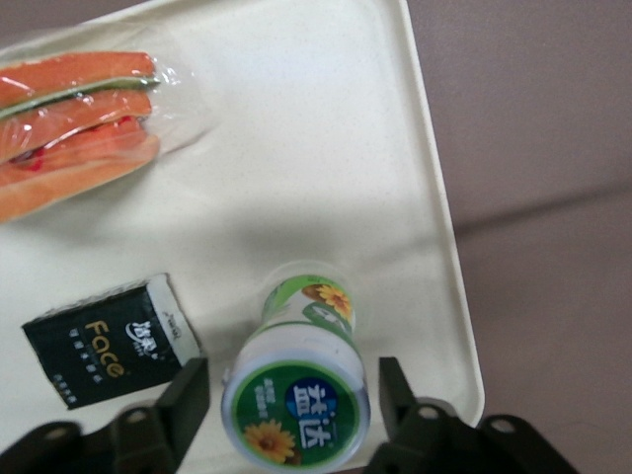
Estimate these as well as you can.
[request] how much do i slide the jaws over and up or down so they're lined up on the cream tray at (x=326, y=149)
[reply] 0.012 m to the right and 0.092 m up, roughly.
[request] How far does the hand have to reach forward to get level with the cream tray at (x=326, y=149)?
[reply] It's 0.051 m.
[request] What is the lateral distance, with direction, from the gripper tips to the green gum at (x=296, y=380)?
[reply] For the green gum at (x=296, y=380): 0.002 m to the right.
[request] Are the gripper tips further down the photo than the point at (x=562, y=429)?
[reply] No.
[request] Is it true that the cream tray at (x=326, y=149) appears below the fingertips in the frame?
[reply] No.
